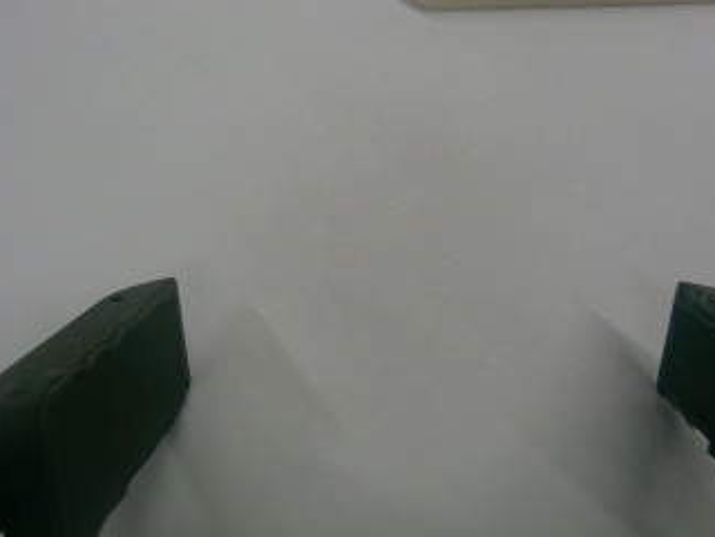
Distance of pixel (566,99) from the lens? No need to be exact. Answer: 13 cm.
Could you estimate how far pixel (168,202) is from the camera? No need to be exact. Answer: 12 cm.
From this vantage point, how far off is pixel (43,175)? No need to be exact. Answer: 12 cm.
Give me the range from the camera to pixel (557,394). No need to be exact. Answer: 9 cm.
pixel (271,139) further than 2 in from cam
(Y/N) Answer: Y.
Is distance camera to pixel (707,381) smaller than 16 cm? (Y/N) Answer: Y.
